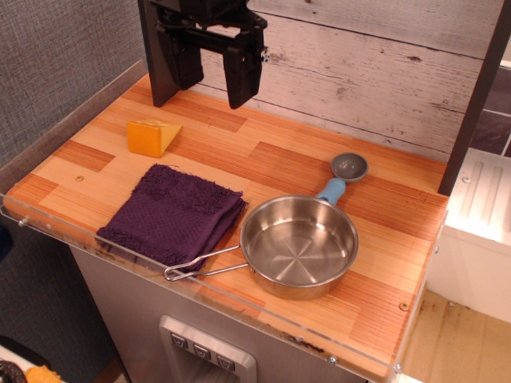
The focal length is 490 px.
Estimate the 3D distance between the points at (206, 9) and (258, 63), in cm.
4.9
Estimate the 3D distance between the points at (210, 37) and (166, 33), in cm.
3.6
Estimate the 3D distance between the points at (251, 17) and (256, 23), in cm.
1.2
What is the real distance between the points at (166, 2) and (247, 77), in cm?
8.1
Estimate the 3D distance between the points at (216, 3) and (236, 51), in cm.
3.6
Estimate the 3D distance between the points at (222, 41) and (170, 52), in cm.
4.8
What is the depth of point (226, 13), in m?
0.332
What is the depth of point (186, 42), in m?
0.364
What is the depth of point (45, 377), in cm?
25.6
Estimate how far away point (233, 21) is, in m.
0.319
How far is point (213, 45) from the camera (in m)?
0.347
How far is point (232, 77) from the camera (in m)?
0.340
